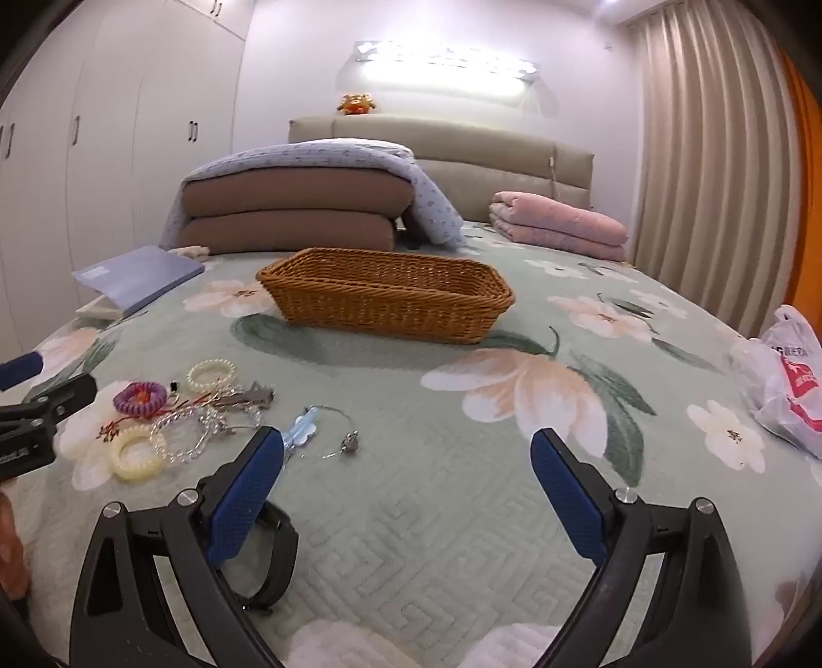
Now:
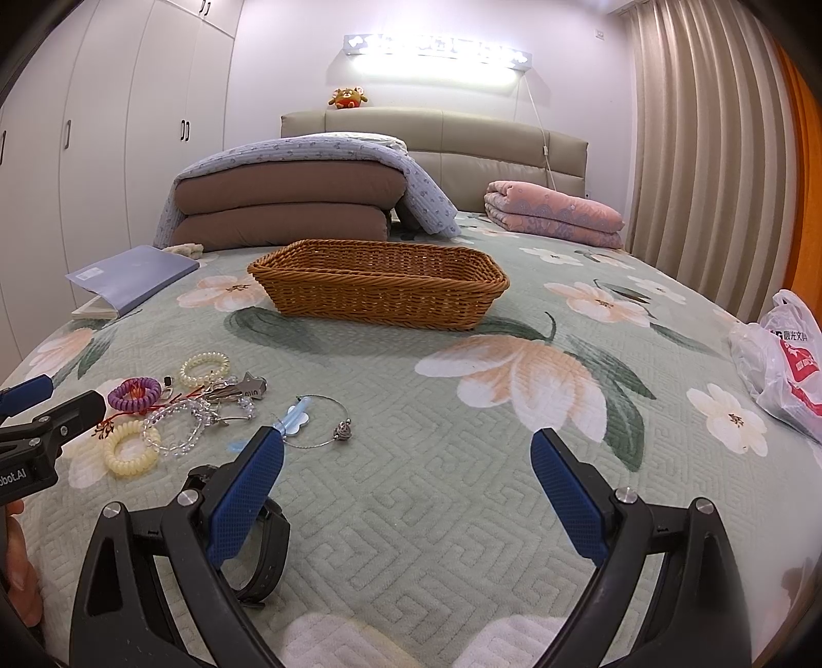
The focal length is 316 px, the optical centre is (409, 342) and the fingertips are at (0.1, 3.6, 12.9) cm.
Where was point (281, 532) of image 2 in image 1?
[290, 541]
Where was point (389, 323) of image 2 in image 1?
[396, 335]
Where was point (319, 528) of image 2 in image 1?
[327, 537]
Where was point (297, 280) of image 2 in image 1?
[305, 290]
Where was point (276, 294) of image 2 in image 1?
[284, 303]
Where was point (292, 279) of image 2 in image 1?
[300, 289]
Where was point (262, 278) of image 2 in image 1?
[270, 287]
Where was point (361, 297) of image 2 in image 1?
[368, 308]
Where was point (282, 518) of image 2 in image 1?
[291, 527]
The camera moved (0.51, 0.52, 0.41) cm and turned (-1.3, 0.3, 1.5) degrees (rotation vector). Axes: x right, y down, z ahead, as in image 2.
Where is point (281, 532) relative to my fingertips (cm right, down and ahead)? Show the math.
Same point in image 1: (290, 541)
Lens distortion: too large to triangulate
Depth ~ 12.7 cm
Right of the camera ~ -6.4 cm
Down from the camera ~ 9.5 cm
From the fingertips = (right, down, depth) - fingertips = (-6.4, 9.5, 12.7) - (0.1, 3.6, 12.9) = (-6.5, 5.9, -0.2) cm
Between the fingers? no
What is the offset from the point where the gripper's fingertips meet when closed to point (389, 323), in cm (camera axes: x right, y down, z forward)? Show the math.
Same point in image 1: (396, 335)
Lens distortion: small
With the camera's turn undone = (396, 335) rotated by (1.3, -0.3, -1.5) degrees = (394, 328)
Shift in x = 394 - 389 = 5 px, too small to triangulate
Depth ~ 35.0 cm
Right of the camera = (x - centre x) * depth / focal length = (389 - 409) * 35.0 / 316 = -2.2 cm
Down from the camera = (y - centre y) * depth / focal length = (323 - 342) * 35.0 / 316 = -2.1 cm
From the fingertips = (right, down, depth) - fingertips = (-2.2, -2.1, 35.0) - (0.1, 3.6, 12.9) = (-2.3, -5.7, 22.1) cm
Between the fingers? no
